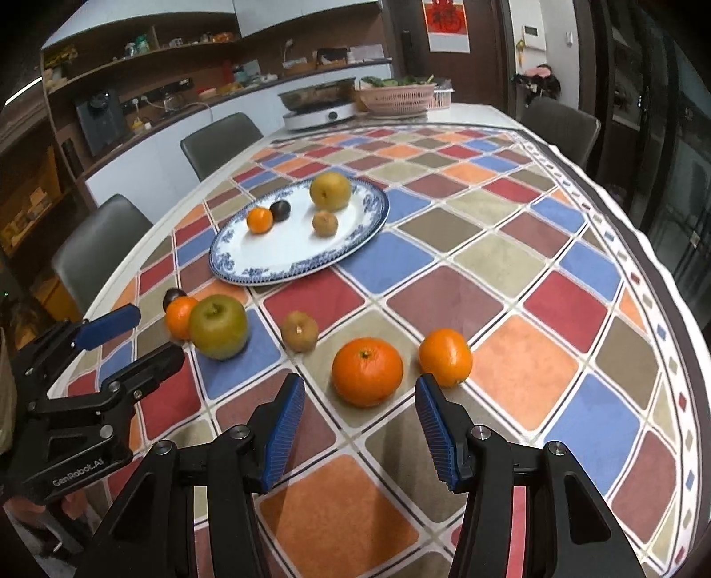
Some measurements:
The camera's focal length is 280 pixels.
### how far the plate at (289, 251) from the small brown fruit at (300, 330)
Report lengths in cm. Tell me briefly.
Approximately 12.2 cm.

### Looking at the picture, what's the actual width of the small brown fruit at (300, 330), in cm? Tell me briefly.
Approximately 2.7 cm.

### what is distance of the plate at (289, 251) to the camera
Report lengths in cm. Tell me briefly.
Roughly 27.2 cm.

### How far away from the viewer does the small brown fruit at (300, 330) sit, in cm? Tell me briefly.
It's about 17.8 cm away.

